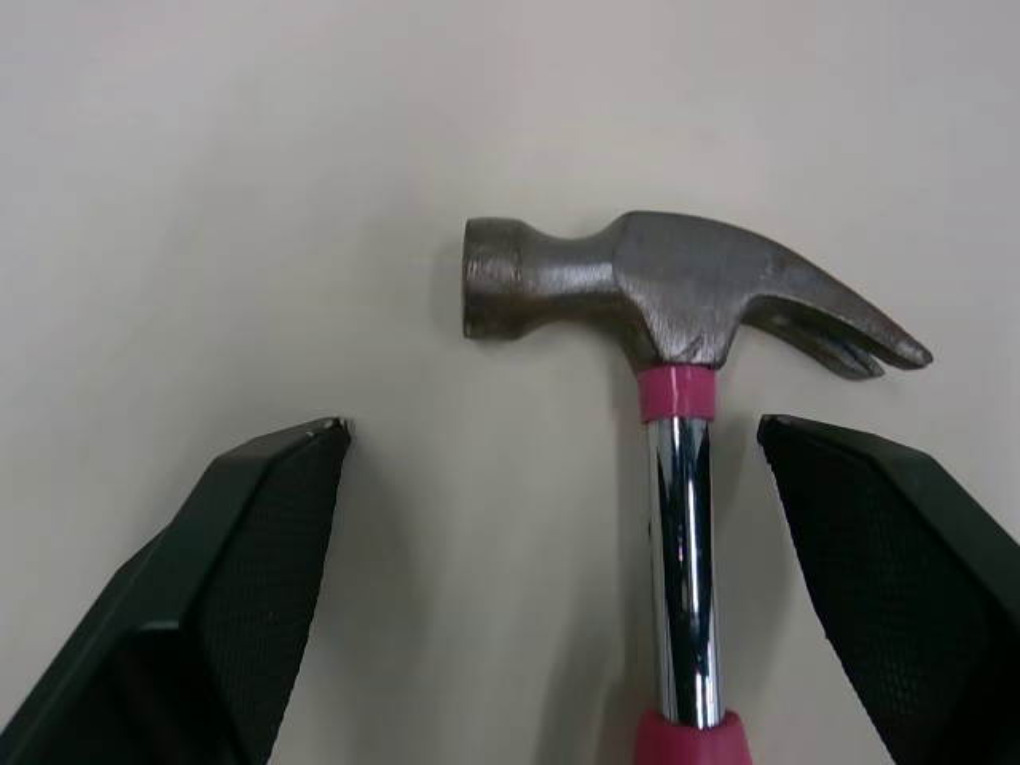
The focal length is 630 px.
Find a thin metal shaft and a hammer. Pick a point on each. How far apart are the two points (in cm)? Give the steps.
Thin metal shaft: at (681, 477), depth: about 9.8 cm
Hammer: at (666, 282), depth: about 10.1 cm
Gap in the image plane: about 3.1 cm
Depth gap = 10.1 - 9.8 = 0.3 cm
Total distance = sqrt(gap in the image plane^2 + depth gap^2) = sqrt(3.1^2 + 0.3^2) = 3.1 cm
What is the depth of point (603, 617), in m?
0.10
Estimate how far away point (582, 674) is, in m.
0.10
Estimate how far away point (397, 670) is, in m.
0.10
